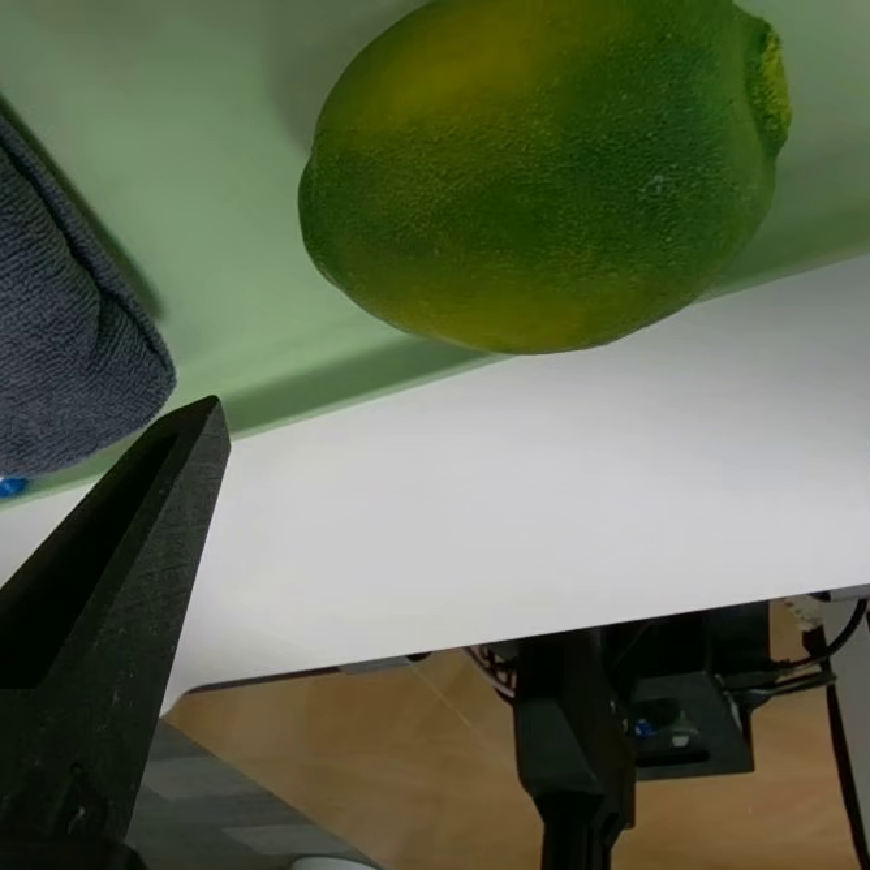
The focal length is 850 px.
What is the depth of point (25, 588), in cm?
8.2
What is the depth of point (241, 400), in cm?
24.4
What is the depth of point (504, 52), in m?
0.12
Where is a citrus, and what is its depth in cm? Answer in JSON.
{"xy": [537, 171], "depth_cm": 12.3}
